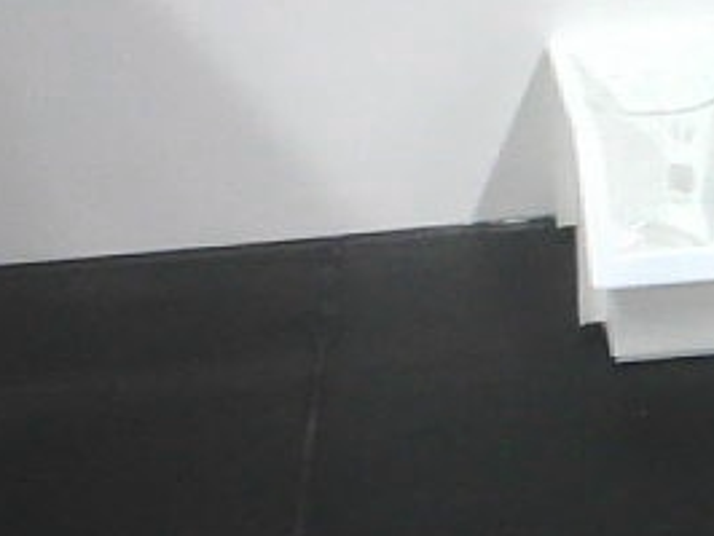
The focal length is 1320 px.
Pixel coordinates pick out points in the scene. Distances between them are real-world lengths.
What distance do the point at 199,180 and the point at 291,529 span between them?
0.338m

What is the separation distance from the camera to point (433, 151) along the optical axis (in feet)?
2.736

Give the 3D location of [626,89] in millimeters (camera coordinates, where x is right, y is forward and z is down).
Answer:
(160, 784, -106)

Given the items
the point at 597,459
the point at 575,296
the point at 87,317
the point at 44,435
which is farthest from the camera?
the point at 87,317

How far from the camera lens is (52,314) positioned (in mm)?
787

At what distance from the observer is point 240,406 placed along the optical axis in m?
0.662

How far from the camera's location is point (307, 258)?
820mm

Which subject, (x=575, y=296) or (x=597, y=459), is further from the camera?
(x=575, y=296)

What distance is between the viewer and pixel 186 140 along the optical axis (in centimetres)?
83.5

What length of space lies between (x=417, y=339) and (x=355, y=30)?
0.210m

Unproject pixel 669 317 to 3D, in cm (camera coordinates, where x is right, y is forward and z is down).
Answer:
(15.3, 64.0, 2.4)

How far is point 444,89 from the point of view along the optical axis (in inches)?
32.18

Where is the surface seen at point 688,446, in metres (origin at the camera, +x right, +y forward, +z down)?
(0.147, 0.579, 0.079)

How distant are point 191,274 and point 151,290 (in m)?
0.028

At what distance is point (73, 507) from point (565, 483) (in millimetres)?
219

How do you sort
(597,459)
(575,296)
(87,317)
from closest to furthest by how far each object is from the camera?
(597,459) → (575,296) → (87,317)

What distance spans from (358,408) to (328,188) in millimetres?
234

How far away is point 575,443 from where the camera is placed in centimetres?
59.3

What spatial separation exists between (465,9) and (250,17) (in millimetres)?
129

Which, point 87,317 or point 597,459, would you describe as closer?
point 597,459

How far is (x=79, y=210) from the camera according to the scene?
0.856 m

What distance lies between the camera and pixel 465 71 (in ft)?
2.665
